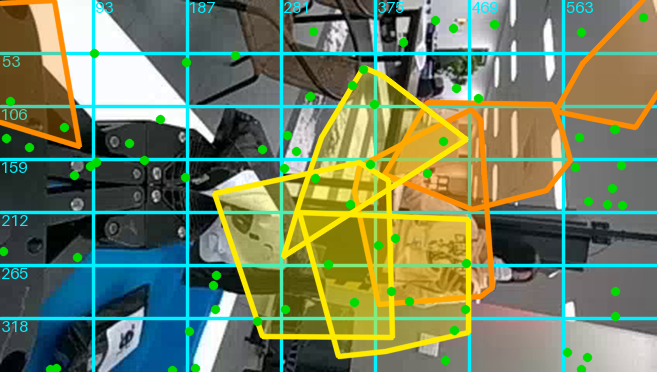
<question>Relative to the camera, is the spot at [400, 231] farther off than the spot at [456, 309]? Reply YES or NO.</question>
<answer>NO</answer>
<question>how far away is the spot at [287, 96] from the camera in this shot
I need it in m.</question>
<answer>2.53 metres</answer>
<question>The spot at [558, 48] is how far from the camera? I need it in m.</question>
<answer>5.06 metres</answer>
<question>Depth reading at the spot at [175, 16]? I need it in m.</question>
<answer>1.44 metres</answer>
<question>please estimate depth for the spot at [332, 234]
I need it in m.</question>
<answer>1.77 metres</answer>
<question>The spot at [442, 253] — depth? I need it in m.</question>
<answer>1.58 metres</answer>
